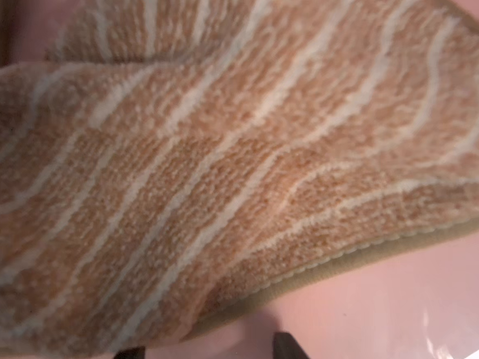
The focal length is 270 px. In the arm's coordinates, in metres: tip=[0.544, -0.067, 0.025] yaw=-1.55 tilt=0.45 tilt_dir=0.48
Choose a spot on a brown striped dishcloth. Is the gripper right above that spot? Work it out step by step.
Brown striped dishcloth: at (267, 120)
Going straight down, the gripper lands at: (212, 328)
Gap right in the picture ≈ 0.018 m
Gap up in the picture ≈ 0.065 m
Picture right, in the arm's axes = (cos(yaw), sin(yaw)) = (cos(-1.55), sin(-1.55)) = (0.021, -1.000)
Picture up, in the arm's axes = (-sin(yaw), cos(yaw)) = (1.000, 0.021)
Move = gap right × picture right + gap up × picture up = 0.018 × (0.021, -1.000) + 0.065 × (1.000, 0.021) = (0.065, -0.017) m
Goal = tip + move = (0.544, -0.067) + (0.065, -0.017) = (0.609, -0.084) m
Length of the move = √(0.065² + (-0.017)²) = 0.067 m
Lined up (within 0.02 m)? 0.067 ≥ 0.02, so no
